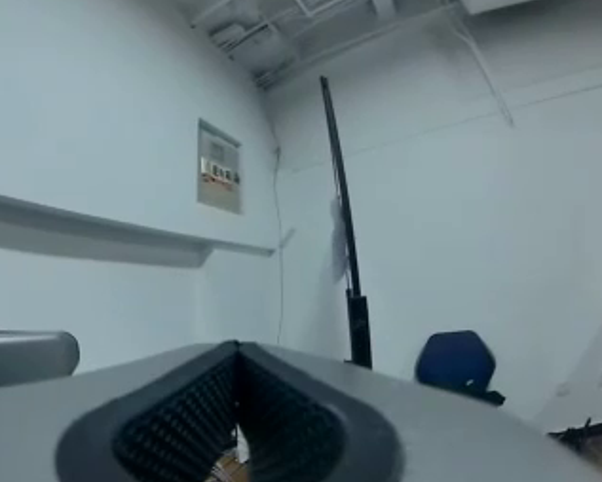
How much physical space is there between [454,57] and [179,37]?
1977mm

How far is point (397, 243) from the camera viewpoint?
194.3 centimetres

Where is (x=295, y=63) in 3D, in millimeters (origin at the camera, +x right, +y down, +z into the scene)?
(-2, -1495, 2162)

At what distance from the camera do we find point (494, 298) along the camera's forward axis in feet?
5.48

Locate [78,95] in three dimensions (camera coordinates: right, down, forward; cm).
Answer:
(-88.1, -57.3, 83.8)

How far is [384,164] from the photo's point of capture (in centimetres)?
200.6

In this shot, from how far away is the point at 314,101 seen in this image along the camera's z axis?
2260 millimetres

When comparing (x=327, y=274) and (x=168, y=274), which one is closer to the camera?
(x=168, y=274)

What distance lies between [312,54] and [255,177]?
4.130 feet

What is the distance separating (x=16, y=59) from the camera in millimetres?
581

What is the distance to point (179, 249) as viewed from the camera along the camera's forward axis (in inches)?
58.85

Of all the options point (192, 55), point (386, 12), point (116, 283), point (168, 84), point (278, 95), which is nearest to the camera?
point (116, 283)

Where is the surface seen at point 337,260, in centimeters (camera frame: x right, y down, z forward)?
(26.0, 14.4, 210.1)

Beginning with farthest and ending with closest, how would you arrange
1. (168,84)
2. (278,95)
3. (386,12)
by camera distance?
1. (278,95)
2. (386,12)
3. (168,84)

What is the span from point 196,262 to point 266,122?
143.8cm

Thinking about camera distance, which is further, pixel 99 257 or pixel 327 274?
pixel 327 274

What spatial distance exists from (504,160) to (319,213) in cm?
131.5

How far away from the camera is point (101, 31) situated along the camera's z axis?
3.016 ft

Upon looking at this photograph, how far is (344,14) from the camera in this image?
200.9cm

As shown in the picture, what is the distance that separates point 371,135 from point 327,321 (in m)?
1.39

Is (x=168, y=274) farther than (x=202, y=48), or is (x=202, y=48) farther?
(x=202, y=48)

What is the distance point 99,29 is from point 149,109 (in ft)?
1.56

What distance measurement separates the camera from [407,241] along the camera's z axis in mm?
1918
